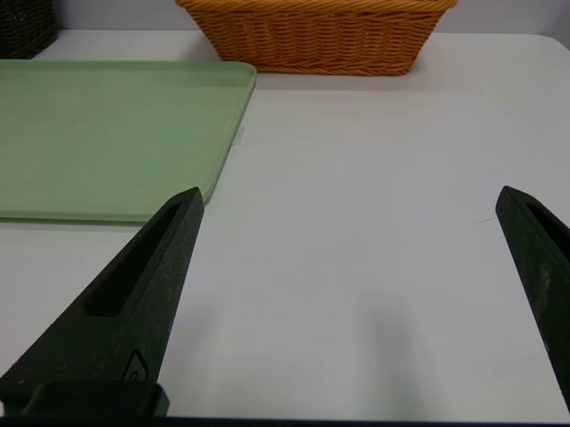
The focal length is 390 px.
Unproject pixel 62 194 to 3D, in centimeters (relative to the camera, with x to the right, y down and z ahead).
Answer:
(-16.6, -1.4, 30.2)

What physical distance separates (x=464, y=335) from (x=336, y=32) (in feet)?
1.069

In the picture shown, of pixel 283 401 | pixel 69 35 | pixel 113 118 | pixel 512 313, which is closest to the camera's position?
pixel 283 401

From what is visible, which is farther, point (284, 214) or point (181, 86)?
point (181, 86)

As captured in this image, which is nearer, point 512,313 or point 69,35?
point 512,313

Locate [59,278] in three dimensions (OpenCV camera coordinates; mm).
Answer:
(-137, 40, 244)

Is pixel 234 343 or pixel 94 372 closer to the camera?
pixel 94 372

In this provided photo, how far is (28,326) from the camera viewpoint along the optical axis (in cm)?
22.1

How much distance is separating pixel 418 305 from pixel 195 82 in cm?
35.0

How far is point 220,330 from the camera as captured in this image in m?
0.210

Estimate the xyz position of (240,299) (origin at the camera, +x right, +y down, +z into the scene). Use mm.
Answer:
(-25, 50, 224)

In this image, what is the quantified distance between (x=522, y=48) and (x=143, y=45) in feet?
1.676

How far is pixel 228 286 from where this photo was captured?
23.1cm

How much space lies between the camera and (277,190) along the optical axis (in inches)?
11.61

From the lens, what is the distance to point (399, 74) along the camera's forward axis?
436mm

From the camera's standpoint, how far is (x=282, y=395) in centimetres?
18.1

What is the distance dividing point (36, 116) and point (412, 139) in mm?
365

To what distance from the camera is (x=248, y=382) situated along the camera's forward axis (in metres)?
0.187

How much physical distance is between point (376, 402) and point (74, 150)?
315 mm

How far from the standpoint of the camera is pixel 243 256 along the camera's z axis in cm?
24.8

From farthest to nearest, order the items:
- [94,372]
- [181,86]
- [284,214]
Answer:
1. [181,86]
2. [284,214]
3. [94,372]

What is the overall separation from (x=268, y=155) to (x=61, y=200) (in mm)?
159

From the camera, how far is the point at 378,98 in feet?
1.306
